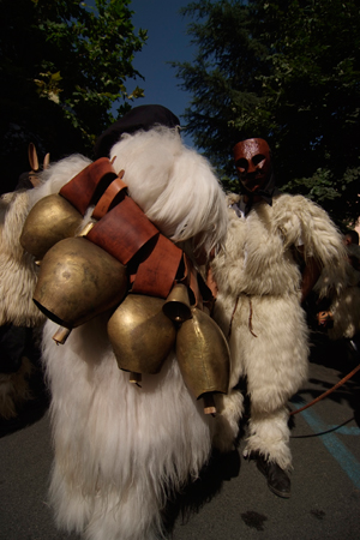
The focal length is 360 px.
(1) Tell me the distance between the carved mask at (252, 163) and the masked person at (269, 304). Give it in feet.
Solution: 2 feet
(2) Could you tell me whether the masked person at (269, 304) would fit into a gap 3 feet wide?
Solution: yes
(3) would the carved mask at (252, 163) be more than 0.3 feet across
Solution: yes
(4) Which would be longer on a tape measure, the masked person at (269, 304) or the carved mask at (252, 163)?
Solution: the masked person
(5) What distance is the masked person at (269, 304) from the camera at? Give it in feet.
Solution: 5 feet
